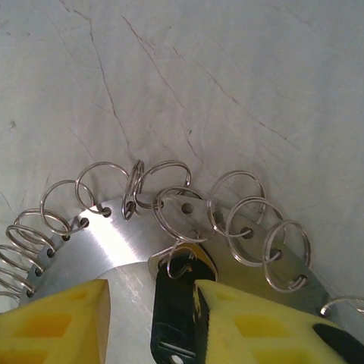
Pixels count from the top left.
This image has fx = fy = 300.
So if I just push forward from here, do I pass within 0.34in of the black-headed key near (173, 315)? no
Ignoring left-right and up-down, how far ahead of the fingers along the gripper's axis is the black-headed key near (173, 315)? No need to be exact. 1cm
